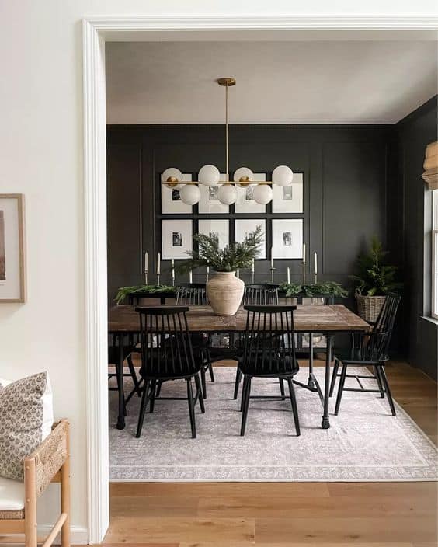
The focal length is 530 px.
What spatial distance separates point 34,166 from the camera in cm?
241

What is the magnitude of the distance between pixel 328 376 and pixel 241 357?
733 mm

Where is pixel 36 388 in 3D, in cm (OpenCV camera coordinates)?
(-74, 47, 214)

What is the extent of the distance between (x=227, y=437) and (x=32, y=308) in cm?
189

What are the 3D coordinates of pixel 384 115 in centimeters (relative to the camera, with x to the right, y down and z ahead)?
(185, -176, 589)

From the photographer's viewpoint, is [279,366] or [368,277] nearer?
[279,366]

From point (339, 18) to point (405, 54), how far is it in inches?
72.9

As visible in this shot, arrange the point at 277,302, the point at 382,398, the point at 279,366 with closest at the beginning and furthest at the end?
the point at 279,366
the point at 382,398
the point at 277,302

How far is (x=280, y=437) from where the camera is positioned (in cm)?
375

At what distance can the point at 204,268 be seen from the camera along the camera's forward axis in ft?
21.2

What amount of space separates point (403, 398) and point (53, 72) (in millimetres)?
3862

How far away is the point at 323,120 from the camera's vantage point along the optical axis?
6141 millimetres

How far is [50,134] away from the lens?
2.39 m

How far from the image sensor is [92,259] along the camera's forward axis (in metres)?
2.42

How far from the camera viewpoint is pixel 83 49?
7.70 ft

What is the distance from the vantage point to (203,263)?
4.17m

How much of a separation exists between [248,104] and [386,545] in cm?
423

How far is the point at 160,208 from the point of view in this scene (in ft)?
21.3

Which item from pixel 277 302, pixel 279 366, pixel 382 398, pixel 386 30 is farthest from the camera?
pixel 277 302

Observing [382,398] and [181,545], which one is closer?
[181,545]

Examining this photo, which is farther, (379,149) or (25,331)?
(379,149)

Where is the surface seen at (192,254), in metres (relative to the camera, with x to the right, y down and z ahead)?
(-0.21, -0.15, 4.22)

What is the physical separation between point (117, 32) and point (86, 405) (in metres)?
1.69
